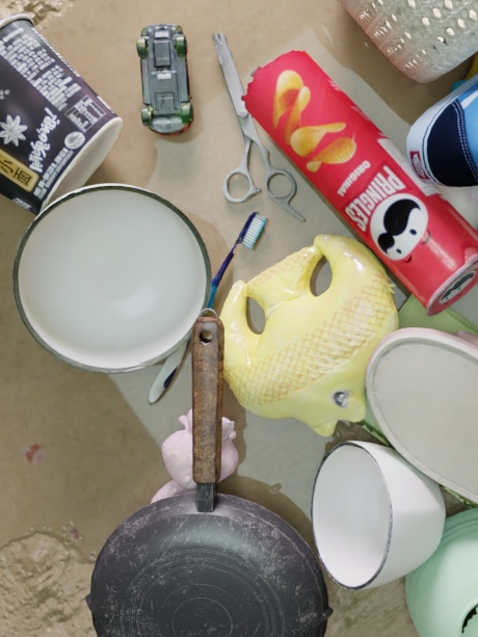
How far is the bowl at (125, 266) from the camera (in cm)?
77.2
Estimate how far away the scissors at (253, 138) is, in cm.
80.4
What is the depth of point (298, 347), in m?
0.737
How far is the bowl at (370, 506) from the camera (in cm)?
76.0
